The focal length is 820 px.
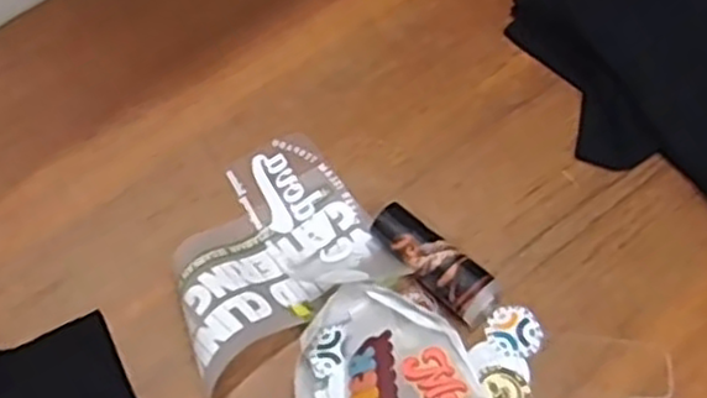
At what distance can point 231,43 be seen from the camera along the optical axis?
3.235ft

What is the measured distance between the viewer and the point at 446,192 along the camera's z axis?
0.892 meters

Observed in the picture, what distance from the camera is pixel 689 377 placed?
0.798 meters

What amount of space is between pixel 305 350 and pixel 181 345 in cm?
12.6

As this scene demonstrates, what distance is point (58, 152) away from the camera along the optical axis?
35.91 inches

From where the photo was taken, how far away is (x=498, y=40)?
3.283ft

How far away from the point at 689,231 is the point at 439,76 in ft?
1.071

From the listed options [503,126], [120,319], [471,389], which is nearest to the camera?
[471,389]

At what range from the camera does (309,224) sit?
0.873m

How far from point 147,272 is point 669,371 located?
53.2 cm

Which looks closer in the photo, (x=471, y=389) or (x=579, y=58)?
(x=471, y=389)

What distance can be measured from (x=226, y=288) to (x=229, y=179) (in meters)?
0.154

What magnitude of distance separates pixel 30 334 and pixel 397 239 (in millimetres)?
373

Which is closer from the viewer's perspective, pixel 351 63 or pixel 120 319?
pixel 120 319

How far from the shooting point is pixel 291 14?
101.0 centimetres

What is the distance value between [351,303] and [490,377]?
0.496ft

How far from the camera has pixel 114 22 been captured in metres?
1.000

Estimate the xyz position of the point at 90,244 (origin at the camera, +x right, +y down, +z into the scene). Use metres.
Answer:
(-0.276, 0.047, 0.860)

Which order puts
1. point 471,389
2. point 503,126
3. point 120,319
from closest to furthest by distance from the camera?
point 471,389
point 120,319
point 503,126

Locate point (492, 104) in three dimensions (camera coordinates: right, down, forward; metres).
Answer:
(0.161, -0.109, 0.947)

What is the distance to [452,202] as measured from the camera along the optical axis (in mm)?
886

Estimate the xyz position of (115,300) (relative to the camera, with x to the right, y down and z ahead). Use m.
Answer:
(-0.242, 0.103, 0.832)

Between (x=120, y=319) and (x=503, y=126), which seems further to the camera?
(x=503, y=126)
